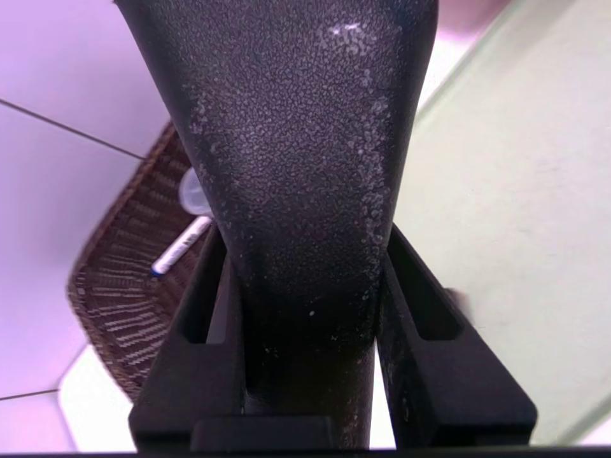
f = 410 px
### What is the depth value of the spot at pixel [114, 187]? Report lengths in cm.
43.0 cm

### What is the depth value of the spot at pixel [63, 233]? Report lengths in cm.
42.3 cm

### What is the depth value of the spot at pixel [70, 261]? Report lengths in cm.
45.8 cm

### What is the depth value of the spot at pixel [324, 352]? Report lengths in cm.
9.5 cm

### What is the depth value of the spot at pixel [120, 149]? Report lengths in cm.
40.3 cm

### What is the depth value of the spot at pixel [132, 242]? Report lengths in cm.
47.1 cm

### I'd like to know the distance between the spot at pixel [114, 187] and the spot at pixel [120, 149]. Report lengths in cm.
4.8 cm

